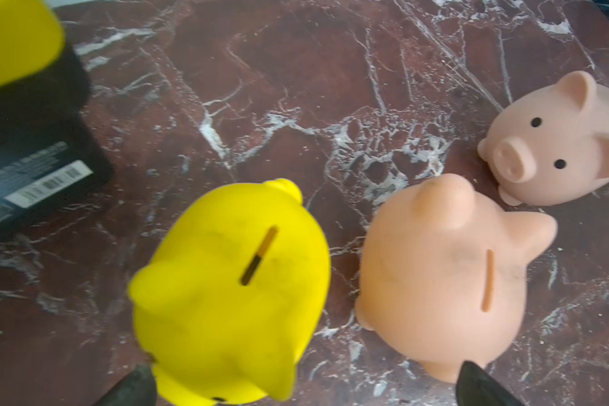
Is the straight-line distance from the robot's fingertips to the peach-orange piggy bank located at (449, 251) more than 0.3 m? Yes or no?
no
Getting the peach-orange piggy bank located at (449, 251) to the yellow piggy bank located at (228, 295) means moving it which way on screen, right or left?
left
